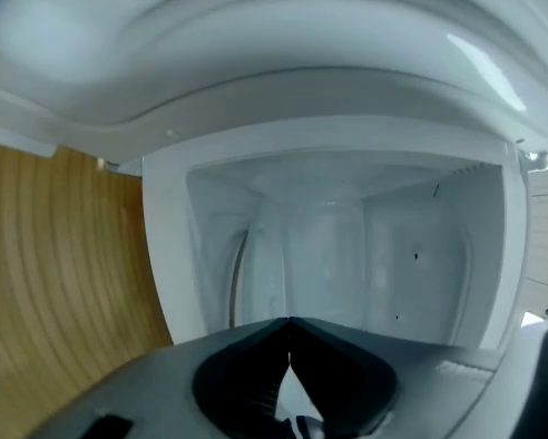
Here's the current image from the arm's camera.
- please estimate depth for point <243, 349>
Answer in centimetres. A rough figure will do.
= 6
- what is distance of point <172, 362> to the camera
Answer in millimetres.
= 50
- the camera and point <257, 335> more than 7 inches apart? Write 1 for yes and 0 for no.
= 0
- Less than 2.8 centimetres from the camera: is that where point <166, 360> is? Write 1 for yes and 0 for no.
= 0
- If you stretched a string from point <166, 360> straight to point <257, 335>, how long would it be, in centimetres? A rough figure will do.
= 5
